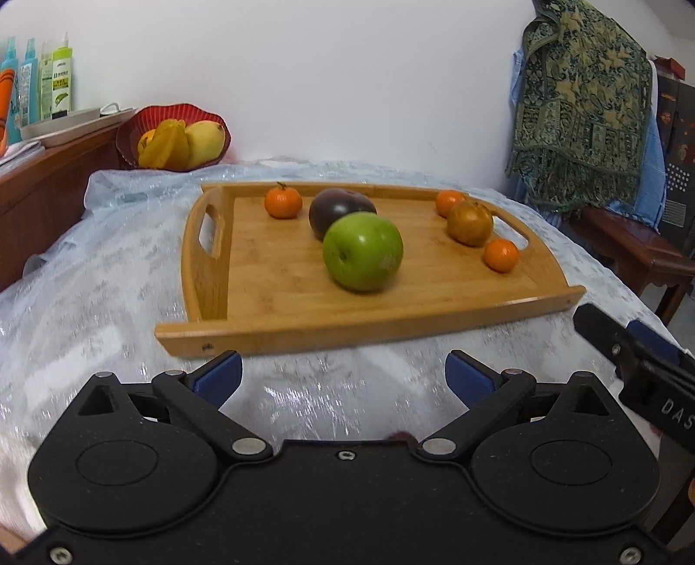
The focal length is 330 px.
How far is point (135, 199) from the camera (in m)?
0.36
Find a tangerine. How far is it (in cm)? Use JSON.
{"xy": [500, 256], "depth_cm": 29.8}
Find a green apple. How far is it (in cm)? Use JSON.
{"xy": [363, 246], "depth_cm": 22.3}
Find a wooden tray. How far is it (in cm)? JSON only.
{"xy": [264, 293], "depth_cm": 23.8}
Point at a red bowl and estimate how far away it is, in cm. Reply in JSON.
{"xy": [148, 118], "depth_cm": 50.2}
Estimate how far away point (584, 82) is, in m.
0.57
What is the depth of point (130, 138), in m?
0.45
